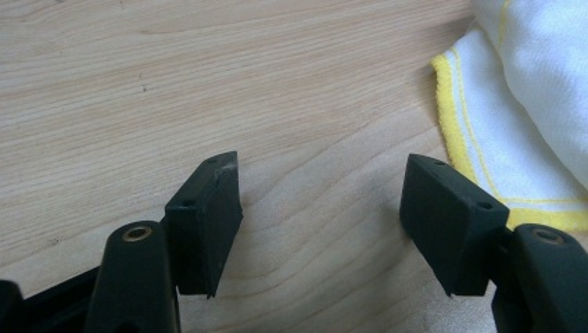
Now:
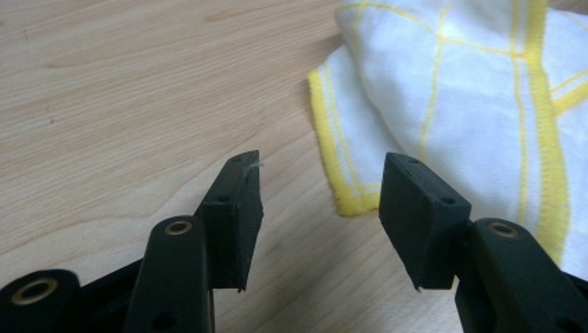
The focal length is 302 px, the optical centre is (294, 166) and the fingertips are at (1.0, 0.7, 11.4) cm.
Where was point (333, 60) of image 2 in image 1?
[464, 46]
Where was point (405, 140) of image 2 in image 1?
[570, 148]
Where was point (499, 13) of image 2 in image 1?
out of view
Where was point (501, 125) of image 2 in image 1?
out of view
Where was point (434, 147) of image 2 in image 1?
out of view
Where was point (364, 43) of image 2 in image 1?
[521, 25]
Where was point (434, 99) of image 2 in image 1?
out of view
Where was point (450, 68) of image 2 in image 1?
out of view
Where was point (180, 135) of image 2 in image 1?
[283, 116]
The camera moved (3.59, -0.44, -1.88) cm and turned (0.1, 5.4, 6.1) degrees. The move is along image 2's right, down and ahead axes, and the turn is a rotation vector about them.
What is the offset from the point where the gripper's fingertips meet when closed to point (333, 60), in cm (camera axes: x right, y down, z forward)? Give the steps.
Match in image 1: (464, 46)
Lens distortion: small
With the camera's turn undone = (464, 46) rotated by (-0.1, -5.4, -6.1) degrees = (415, 37)
Disparity in x = 415 - 333 = 82 px
Pixels from centre = 415 - 294 = 121 px
Depth = (focal length × move right - pixels from centre × move ahead) / disparity = (302 × 3.59 - 121 × (-1.88)) / 82 = (1084.18 - (-227.48)) / 82 = 1311.66 / 82 = 16.0 cm
Right of the camera = (x - centre x) × depth / focal length = (333 - 294) × 16.0 / 302 = 2.1 cm
Down from the camera = (y - centre y) × depth / focal length = (60 - 166) × 16.0 / 302 = -5.6 cm
From the fingertips = (right, down, depth) - fingertips = (2.1, -5.6, 16.0) - (1.0, 0.7, 11.4) = (1.1, -6.3, 4.6) cm
Would the fingertips close on that exact spot? no
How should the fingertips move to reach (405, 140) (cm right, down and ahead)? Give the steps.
Match in image 1: (570, 148)
Lens distortion: small
With the camera's turn undone = (570, 148) rotated by (-0.1, -5.4, -6.1) degrees = (519, 124)
Disparity in x = 519 - 405 = 114 px
Pixels from centre = 519 - 294 = 225 px
Depth = (focal length × move right - pixels from centre × move ahead) / disparity = (302 × 3.59 - 225 × (-1.88)) / 114 = (1084.18 - (-423)) / 114 = 1507.18 / 114 = 13.2 cm
Right of the camera = (x - centre x) × depth / focal length = (405 - 294) × 13.2 / 302 = 4.9 cm
Down from the camera = (y - centre y) × depth / focal length = (140 - 166) × 13.2 / 302 = -1.1 cm
From the fingertips = (right, down, depth) - fingertips = (4.9, -1.1, 13.2) - (1.0, 0.7, 11.4) = (3.9, -1.8, 1.8) cm
Would the fingertips close on that exact spot? no
